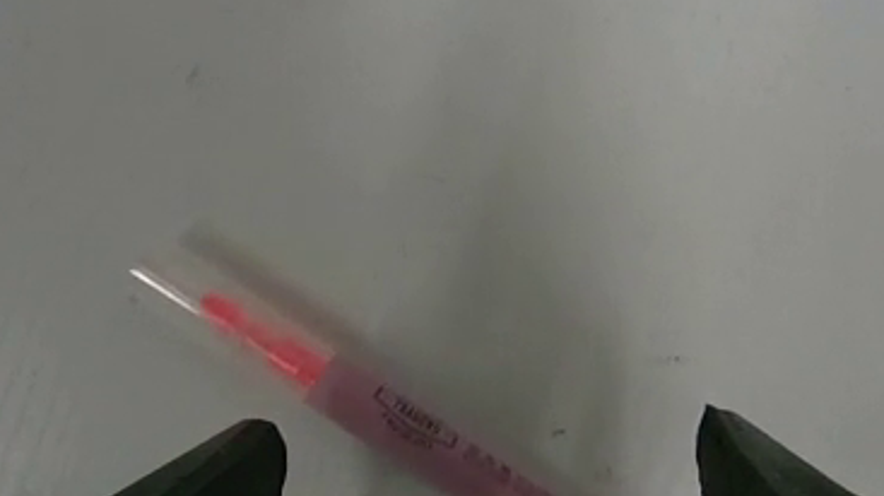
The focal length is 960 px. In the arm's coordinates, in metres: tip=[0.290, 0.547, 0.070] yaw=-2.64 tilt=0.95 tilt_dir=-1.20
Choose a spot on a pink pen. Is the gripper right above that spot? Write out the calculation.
Pink pen: pixel (410, 429)
Spot straight below the gripper: (465, 427)
Error right in the image ≈ -0.010 m
Error up in the image ≈ 0.000 m
Image right, in the arm's axes = (cos(yaw), sin(yaw)) = (cos(-2.64), sin(-2.64)) = (-0.877, -0.481)
Image up, in the arm's axes = (-sin(yaw), cos(yaw)) = (0.481, -0.877)
Move = error right · image right + error up · image up = -0.010 · (-0.877, -0.481) + 0.000 · (0.481, -0.877) = (0.009, 0.005) m
Goal = tip + move = (0.290, 0.547) + (0.009, 0.005) = (0.299, 0.552) m
Length of the move = √(0.009² + 0.005²) = 0.010 m
Lined up (within 0.02 m)? 0.010 < 0.02, so yes
